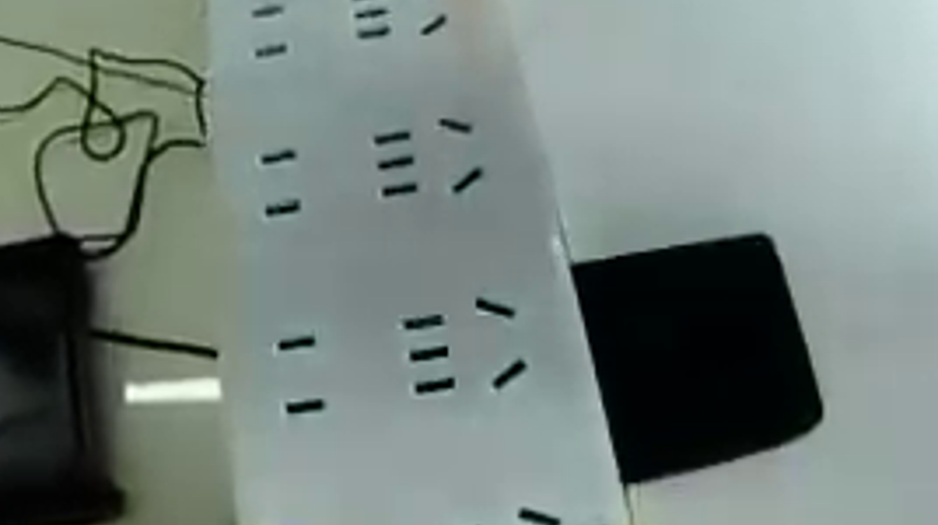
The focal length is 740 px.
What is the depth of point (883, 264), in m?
0.172
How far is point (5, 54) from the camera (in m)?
1.038
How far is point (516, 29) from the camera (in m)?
0.191
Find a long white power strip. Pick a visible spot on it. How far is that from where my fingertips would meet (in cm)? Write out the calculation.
Where the fingertips would meet: pixel (430, 484), depth ≈ 12.4 cm
Long white power strip: pixel (411, 404), depth ≈ 13.5 cm
Forward = object depth − fingertip depth = 13.5 − 12.4 = 1.1 cm
Right of the fingertips ≈ -0.4 cm
Down from the fingertips ≈ -1.2 cm
Straight-line distance = √(forward² + right² + down²) = √(1.1² + (-0.4)² + (-1.2)²) = 1.7 cm
